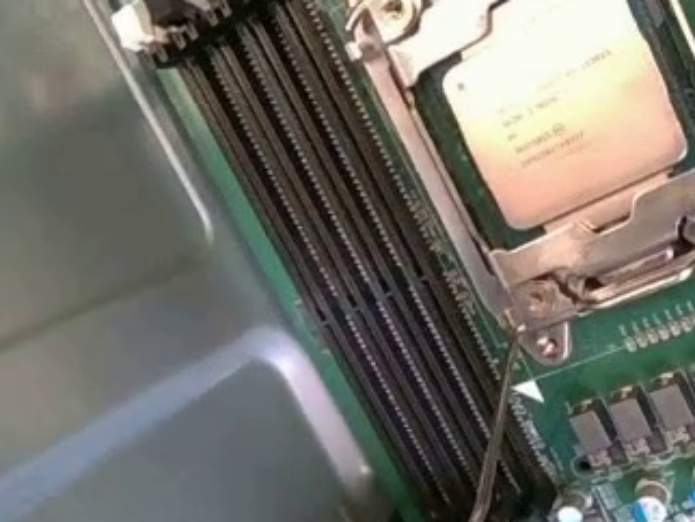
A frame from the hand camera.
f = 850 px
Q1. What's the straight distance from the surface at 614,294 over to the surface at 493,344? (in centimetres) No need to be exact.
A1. 3 cm

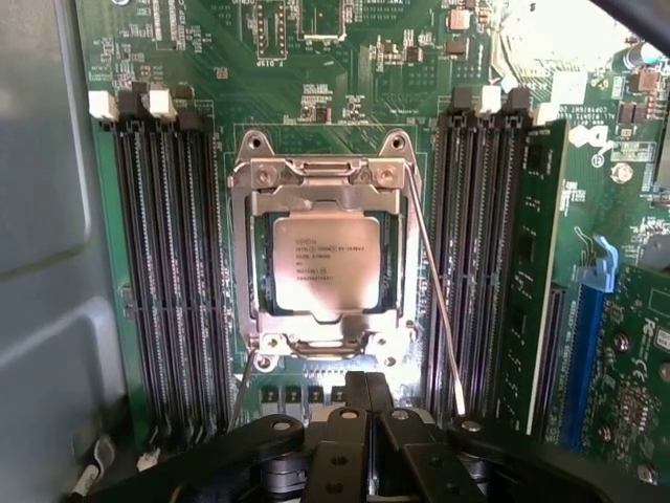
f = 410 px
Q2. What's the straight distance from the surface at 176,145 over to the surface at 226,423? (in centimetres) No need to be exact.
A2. 12 cm

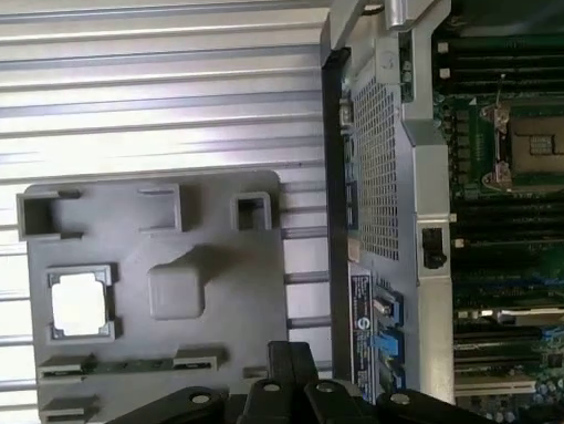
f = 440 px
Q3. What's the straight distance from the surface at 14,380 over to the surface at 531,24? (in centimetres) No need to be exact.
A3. 52 cm

